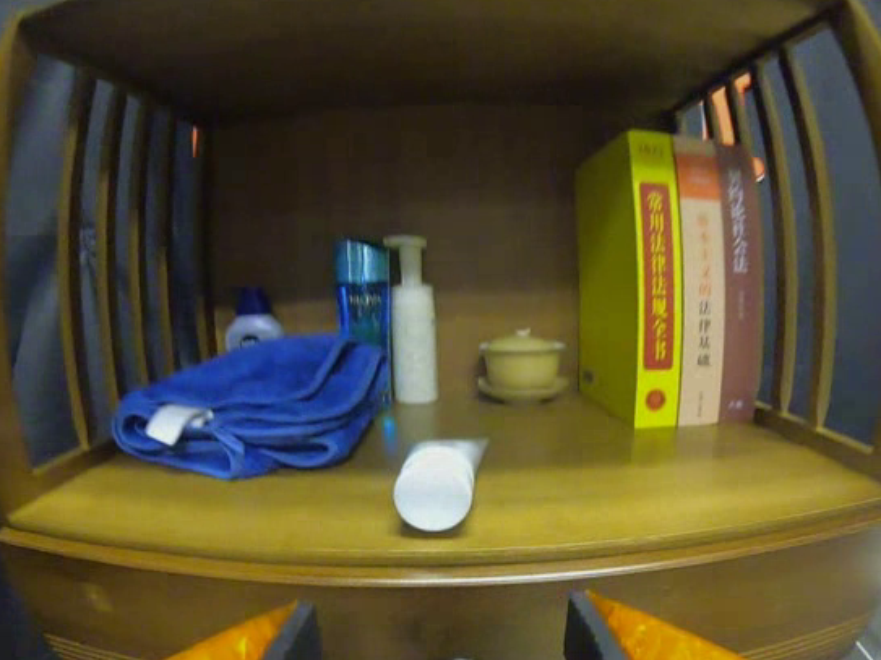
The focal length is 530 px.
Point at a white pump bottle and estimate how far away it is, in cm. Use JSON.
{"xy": [411, 321], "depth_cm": 50.1}
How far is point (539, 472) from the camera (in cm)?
31.7
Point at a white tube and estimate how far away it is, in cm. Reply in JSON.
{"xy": [438, 482], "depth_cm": 23.9}
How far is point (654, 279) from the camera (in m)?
0.38
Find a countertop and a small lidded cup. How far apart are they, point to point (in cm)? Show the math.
Countertop: pixel (623, 492), depth: about 27.9 cm
Small lidded cup: pixel (521, 364), depth: about 47.5 cm
Offset across the image: about 10.0 cm
Depth offset = 47.5 - 27.9 = 19.6 cm
Distance = sqrt(offset across the image^2 + depth offset^2) = sqrt(10.0^2 + 19.6^2) = 22.0 cm
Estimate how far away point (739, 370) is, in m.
0.39
